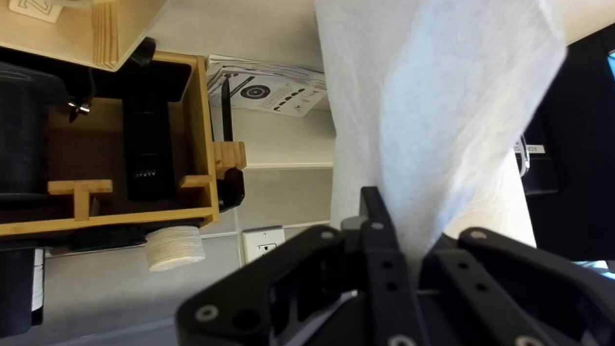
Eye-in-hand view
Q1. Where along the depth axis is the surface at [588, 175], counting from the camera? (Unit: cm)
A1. 50

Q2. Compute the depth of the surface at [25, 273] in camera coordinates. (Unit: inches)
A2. 13

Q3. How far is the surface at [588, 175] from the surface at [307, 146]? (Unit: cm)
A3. 42

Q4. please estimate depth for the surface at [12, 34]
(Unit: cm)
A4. 27

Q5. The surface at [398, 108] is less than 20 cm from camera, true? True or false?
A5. true

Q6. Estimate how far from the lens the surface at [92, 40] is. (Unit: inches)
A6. 12

